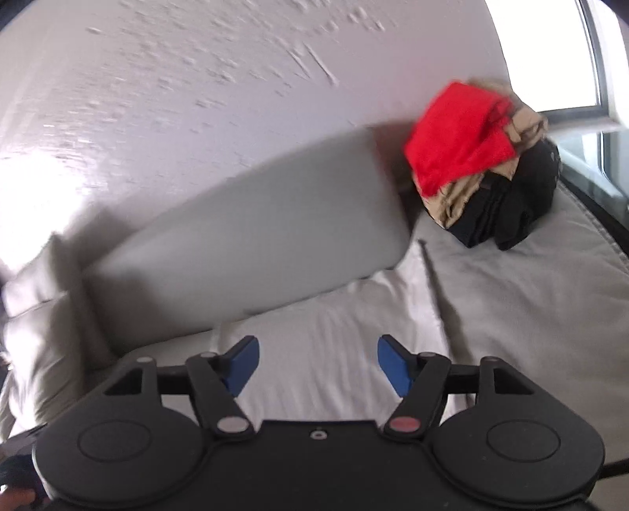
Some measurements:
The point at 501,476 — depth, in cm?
3.7 centimetres.
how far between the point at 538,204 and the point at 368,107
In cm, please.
36.3 centimetres.
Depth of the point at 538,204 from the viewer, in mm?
283 millimetres.
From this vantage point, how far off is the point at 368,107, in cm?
49.9 centimetres.
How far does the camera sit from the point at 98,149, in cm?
54.5 centimetres.
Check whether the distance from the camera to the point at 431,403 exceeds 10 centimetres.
No.
